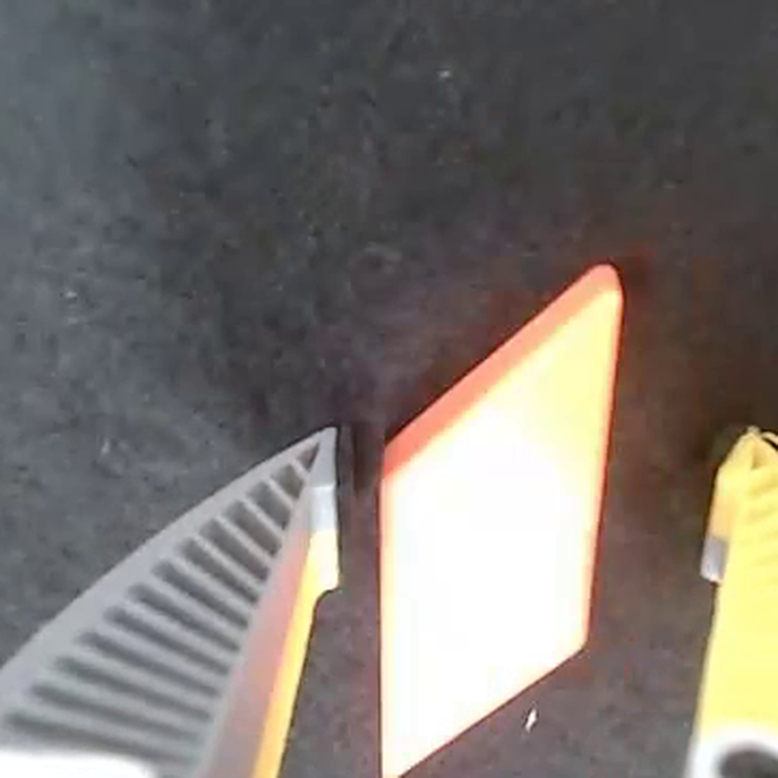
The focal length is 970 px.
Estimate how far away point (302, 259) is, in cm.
11.1
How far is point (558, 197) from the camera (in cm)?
10.7
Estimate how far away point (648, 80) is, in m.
0.101
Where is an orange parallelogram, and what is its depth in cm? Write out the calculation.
Pixel: (496, 539)
Edges: (378, 511), (597, 534)
Size in the image = √((597 - 378)² + (534 - 511)²) = 220 px
Actual size ≈ 2.7 cm
Depth = focal length · actual size / size in the image = 970 · 2.7 / 220 = 11.9 cm
